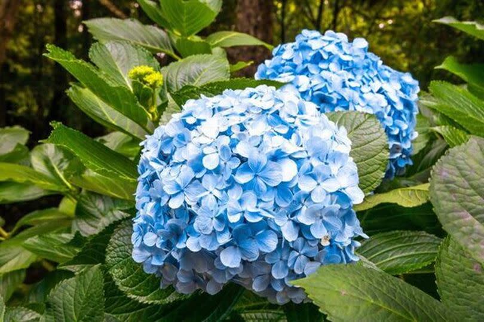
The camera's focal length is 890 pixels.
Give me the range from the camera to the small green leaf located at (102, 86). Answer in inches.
I'd estimate 31.5 in.
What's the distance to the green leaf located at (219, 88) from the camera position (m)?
About 0.804 m from the camera.
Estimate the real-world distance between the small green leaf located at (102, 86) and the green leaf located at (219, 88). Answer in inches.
My estimate is 4.1 in.
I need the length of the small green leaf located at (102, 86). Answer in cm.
Looks like 11.8 cm.
